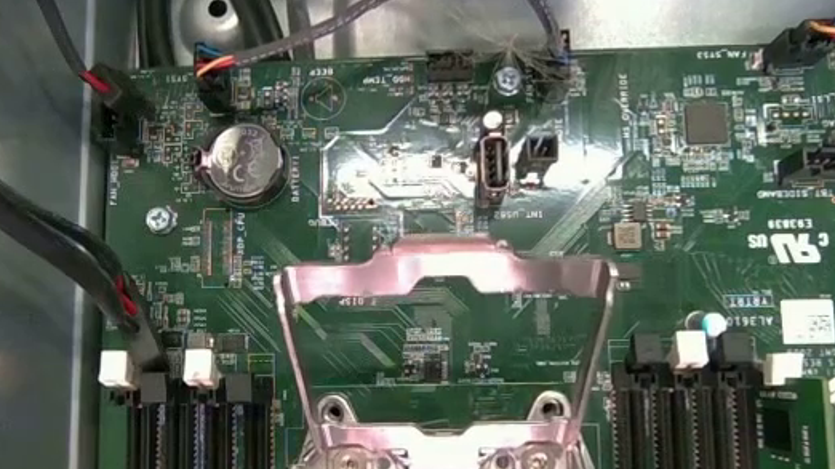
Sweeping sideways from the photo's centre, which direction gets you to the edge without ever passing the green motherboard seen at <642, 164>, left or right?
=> Left.
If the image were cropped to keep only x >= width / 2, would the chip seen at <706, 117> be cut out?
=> No.
